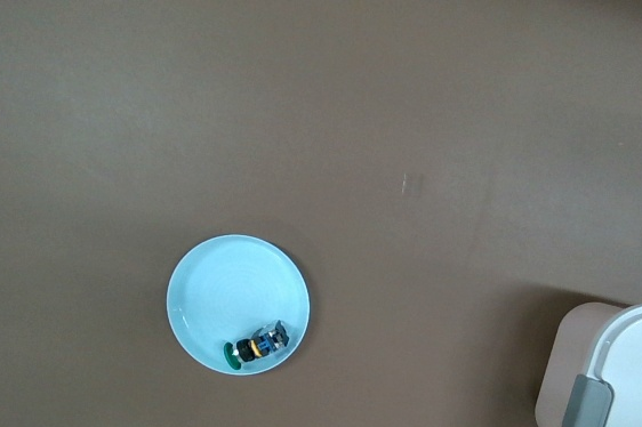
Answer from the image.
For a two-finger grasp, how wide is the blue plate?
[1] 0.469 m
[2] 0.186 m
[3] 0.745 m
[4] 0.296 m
[2]
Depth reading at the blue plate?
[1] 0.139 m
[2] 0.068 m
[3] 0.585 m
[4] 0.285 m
[3]
